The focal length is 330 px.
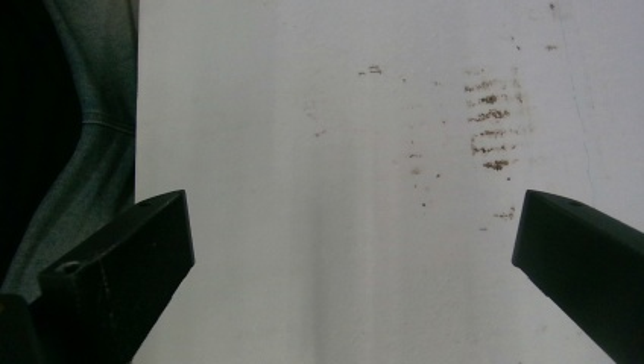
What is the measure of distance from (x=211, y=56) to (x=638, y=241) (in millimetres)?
234

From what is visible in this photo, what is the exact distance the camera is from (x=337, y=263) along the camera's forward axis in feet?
0.686

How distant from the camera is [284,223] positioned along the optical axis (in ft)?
0.696

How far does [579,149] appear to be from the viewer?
0.724ft

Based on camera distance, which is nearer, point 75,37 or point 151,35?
point 151,35

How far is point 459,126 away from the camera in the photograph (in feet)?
0.728

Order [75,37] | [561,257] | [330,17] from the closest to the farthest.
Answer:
[561,257], [330,17], [75,37]

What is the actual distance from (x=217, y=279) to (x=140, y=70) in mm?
151

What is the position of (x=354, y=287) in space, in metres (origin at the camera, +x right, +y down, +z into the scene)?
(0.021, 0.067, 0.207)

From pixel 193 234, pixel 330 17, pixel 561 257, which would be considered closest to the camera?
pixel 561 257

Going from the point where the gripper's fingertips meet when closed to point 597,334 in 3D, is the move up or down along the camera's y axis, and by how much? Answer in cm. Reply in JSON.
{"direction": "down", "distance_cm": 2.7}

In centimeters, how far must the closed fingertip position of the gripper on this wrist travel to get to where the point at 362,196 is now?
10.4

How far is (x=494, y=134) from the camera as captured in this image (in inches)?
8.72

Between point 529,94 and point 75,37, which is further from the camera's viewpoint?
point 75,37

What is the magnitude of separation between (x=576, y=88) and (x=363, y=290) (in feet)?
0.660

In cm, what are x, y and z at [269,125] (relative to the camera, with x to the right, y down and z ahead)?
(-3.5, -3.8, 22.1)

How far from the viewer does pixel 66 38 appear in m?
0.317

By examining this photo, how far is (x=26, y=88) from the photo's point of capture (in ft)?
0.933

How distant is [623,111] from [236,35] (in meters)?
0.271

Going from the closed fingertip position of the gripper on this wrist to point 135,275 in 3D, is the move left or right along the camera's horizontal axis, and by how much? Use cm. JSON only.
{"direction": "left", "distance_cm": 4.8}

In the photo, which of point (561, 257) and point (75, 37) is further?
point (75, 37)

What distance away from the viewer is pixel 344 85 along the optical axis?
225 mm

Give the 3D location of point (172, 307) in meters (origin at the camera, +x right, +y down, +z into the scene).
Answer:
(-0.093, 0.078, 0.204)

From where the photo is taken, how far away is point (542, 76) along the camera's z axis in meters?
0.227

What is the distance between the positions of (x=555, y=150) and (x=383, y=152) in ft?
0.381

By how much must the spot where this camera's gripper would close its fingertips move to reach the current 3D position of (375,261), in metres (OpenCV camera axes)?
(0.026, 0.044, 0.097)

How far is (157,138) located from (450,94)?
0.200m
